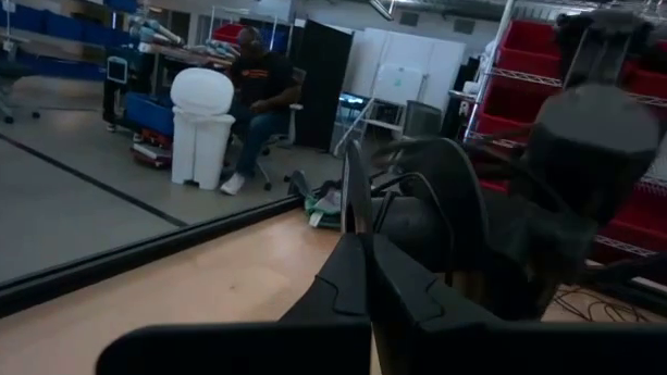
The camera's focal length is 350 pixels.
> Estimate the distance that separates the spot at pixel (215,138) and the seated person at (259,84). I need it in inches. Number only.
25
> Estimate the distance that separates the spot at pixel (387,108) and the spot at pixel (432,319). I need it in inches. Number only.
197
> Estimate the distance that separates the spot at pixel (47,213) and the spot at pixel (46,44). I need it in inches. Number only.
126
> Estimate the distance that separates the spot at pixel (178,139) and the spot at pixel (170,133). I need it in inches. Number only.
12
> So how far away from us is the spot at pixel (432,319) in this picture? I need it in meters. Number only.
0.06
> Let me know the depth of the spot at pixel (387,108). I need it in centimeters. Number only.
489
